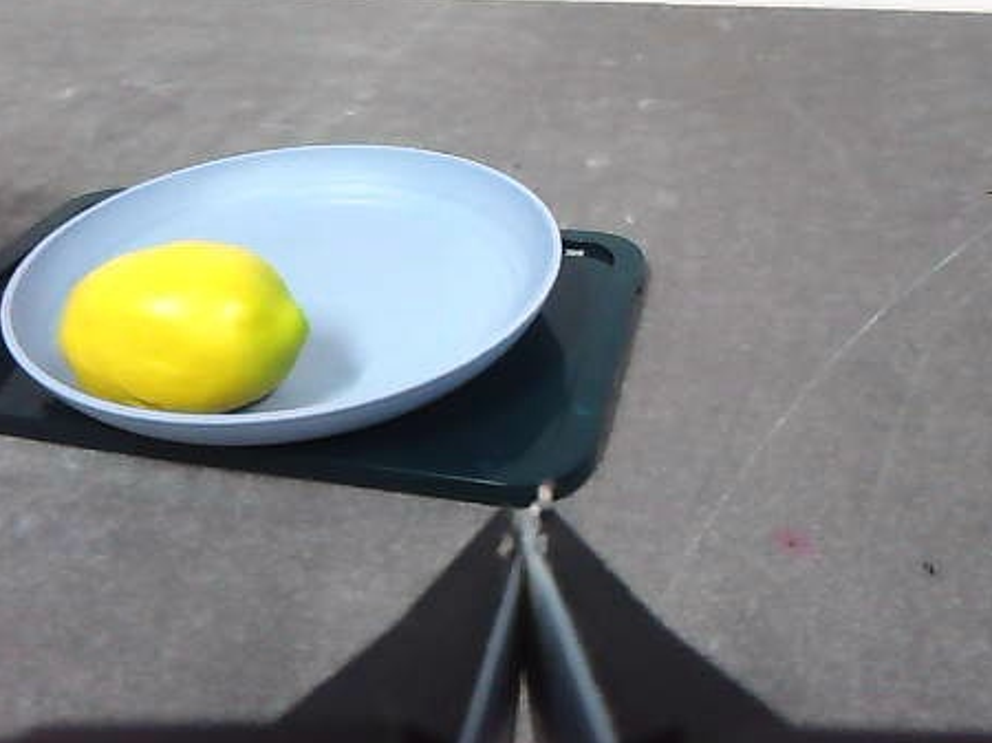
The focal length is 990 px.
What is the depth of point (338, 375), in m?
0.346
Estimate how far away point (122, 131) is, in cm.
55.6
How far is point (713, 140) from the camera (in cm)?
52.7
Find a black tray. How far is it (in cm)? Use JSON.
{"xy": [530, 422], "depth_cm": 32.7}
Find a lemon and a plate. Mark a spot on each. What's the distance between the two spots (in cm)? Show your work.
Lemon: pixel (190, 327), depth ≈ 29.7 cm
Plate: pixel (415, 256), depth ≈ 40.5 cm
Offset in the image plane ≈ 6.3 cm
Depth offset = 40.5 - 29.7 = 10.8 cm
Straight-line distance = sqrt(offset in the image plane^2 + depth offset^2) = sqrt(6.3^2 + 10.8^2) = 12.5 cm
